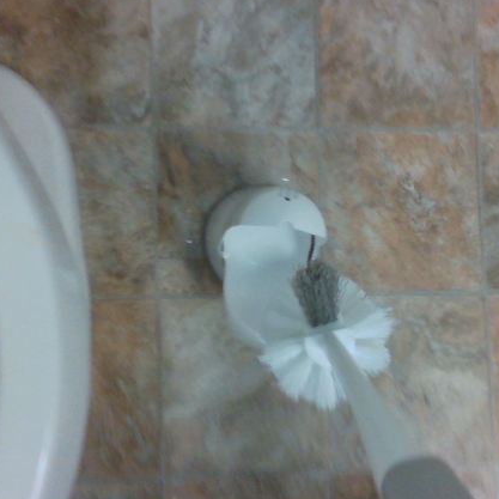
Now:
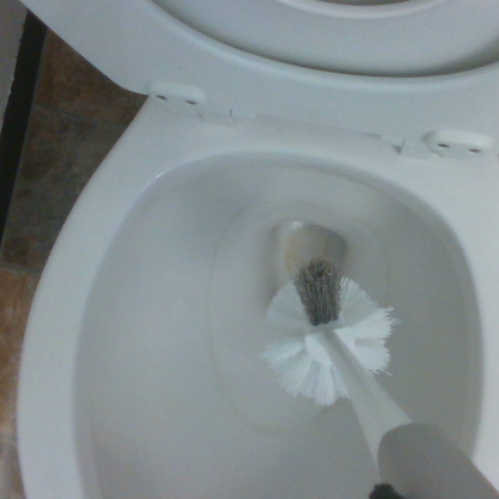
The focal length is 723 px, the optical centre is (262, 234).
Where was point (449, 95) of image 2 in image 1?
out of view
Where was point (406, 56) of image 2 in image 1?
out of view
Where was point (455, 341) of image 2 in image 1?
out of view
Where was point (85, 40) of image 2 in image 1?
out of view
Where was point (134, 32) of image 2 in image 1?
out of view
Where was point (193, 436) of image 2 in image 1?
out of view
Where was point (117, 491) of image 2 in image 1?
out of view
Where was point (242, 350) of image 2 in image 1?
out of view
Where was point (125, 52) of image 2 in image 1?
out of view
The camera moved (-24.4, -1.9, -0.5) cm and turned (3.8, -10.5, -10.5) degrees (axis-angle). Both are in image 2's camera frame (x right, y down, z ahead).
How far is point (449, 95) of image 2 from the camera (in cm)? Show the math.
Match in image 1: out of view, so can't triangulate
Depth by eye ≈ 41.6 cm
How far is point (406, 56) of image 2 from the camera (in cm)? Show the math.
Match in image 1: out of view, so can't triangulate
Depth by eye ≈ 40.7 cm
